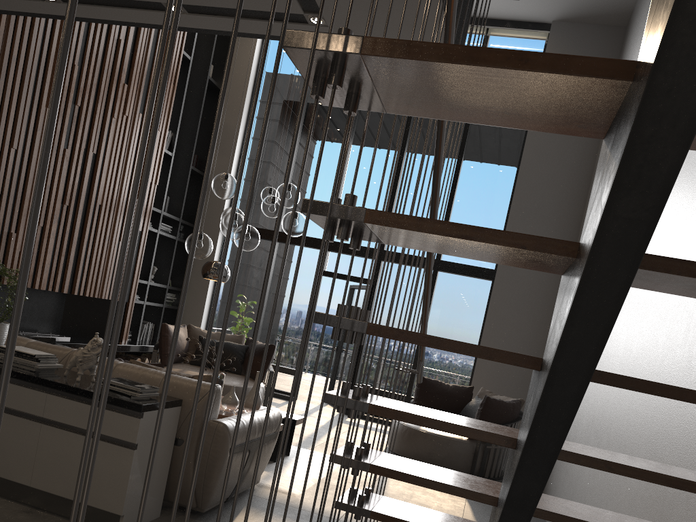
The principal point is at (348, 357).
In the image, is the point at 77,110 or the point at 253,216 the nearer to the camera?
the point at 77,110

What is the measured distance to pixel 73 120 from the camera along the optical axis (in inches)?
248

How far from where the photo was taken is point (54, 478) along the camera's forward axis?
3.16m

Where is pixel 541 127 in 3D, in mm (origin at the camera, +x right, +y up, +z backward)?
(357, 425, -1099)

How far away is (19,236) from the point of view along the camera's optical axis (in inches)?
233

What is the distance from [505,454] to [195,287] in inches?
217

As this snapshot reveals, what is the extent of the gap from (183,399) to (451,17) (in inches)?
97.1

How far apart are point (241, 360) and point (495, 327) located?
3.54 m

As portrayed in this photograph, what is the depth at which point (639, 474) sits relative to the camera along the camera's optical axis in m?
1.52

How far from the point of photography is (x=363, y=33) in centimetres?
276

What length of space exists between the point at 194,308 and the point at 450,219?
420cm

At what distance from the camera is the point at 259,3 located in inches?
105

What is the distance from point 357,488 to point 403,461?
0.19 meters

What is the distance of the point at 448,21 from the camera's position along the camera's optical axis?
1.65m

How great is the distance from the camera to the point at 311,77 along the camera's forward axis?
1.09 metres

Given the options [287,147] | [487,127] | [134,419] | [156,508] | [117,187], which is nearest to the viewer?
[134,419]

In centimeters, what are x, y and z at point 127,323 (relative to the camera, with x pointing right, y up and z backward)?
(-296, 46, -797)

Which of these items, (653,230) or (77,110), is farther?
(77,110)

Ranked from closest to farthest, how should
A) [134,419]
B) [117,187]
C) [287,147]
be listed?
[134,419]
[117,187]
[287,147]

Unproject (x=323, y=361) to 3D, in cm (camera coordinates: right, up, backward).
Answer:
(-58, -8, -1400)

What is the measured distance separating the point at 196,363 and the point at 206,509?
164 inches

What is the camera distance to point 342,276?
9.02m
